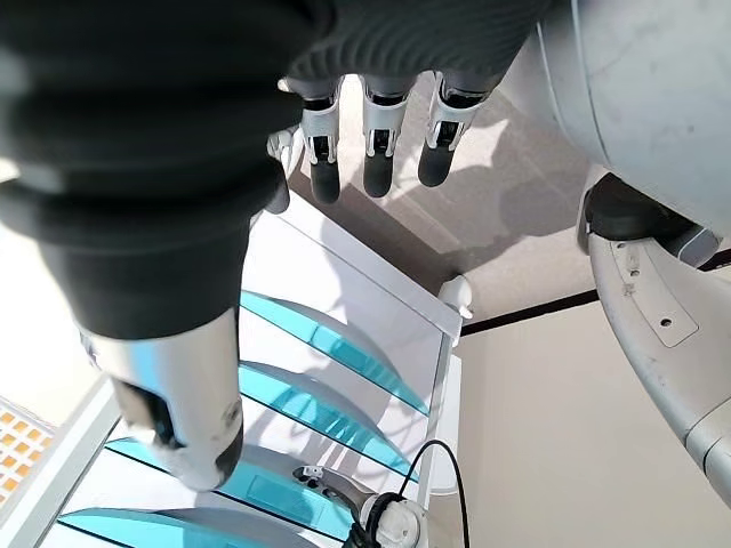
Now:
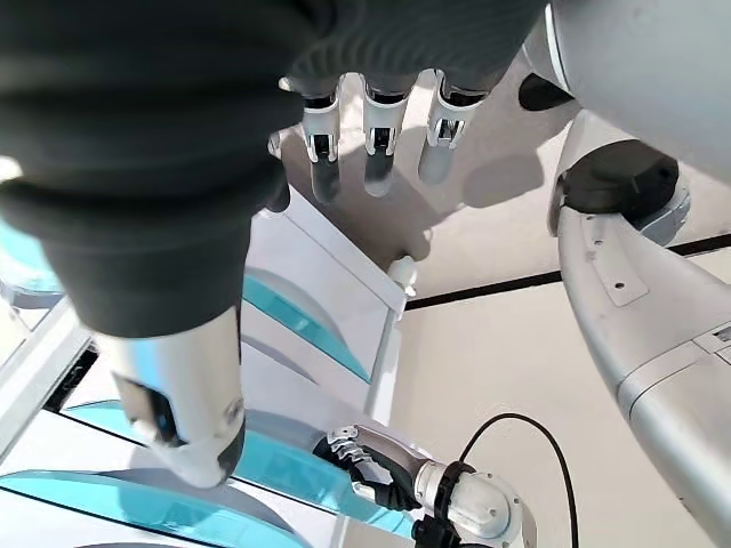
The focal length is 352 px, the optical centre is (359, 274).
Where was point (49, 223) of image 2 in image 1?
on the gripper
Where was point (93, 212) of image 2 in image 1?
on the gripper
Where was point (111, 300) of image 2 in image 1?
on the gripper
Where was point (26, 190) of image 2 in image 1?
on the gripper
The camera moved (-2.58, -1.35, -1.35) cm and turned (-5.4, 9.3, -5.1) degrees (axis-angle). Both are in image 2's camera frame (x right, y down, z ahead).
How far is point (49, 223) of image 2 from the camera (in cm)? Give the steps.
Same point in image 1: it moves with the camera, so can't triangulate
Depth by eye ≈ 4.2 cm
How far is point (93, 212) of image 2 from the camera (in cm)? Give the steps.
Same point in image 1: it moves with the camera, so can't triangulate
Depth by eye ≈ 4.2 cm
